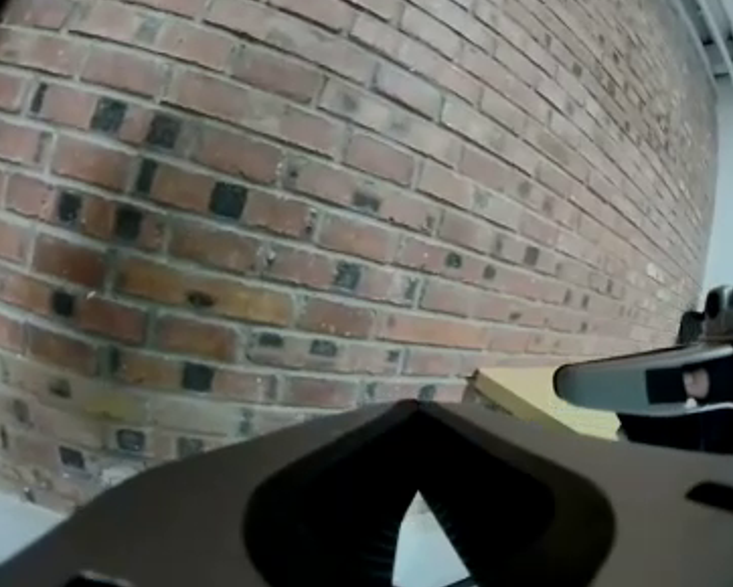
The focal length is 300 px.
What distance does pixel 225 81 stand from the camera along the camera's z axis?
31.9 centimetres

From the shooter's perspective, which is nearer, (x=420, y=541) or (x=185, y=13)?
(x=185, y=13)

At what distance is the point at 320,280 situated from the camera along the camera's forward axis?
1.389ft

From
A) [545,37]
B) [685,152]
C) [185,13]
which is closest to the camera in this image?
[185,13]

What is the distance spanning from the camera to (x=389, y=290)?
0.46m

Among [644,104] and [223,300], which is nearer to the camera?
[223,300]

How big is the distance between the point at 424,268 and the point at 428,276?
17mm

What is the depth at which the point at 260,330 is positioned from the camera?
0.41 m

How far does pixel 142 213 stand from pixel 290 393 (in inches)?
12.25

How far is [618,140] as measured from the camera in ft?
1.95

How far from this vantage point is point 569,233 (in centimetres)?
58.6

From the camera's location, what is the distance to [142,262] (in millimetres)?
343

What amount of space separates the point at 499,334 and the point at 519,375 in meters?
0.10

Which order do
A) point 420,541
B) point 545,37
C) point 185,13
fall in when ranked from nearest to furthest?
1. point 185,13
2. point 545,37
3. point 420,541

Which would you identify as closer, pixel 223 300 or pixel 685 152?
pixel 223 300

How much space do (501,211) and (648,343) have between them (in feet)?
3.40

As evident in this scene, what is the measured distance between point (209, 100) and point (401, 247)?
1.085 ft

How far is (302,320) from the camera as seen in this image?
42.9cm

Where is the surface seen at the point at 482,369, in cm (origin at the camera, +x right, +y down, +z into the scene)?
(22.3, 15.3, 56.4)

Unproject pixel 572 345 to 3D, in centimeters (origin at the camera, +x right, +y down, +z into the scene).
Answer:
(52.4, 14.7, 68.2)

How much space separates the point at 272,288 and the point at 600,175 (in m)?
0.78

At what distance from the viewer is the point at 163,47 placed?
0.919 feet

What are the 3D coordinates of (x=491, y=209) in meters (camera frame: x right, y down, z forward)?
(0.219, -0.148, 0.495)
